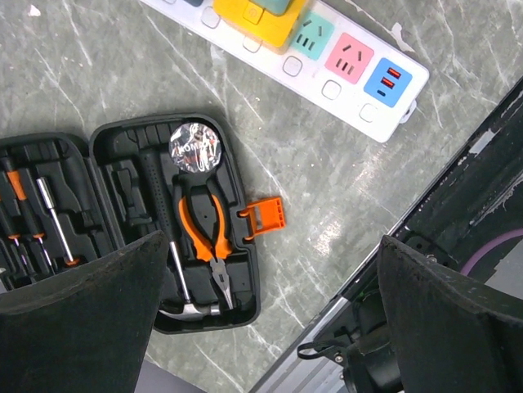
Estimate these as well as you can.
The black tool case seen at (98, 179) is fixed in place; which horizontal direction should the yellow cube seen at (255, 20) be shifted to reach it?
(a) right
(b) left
b
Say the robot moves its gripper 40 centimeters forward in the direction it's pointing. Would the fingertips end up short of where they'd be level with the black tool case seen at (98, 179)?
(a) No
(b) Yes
a
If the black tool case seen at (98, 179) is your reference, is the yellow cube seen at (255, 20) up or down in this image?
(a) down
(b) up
b
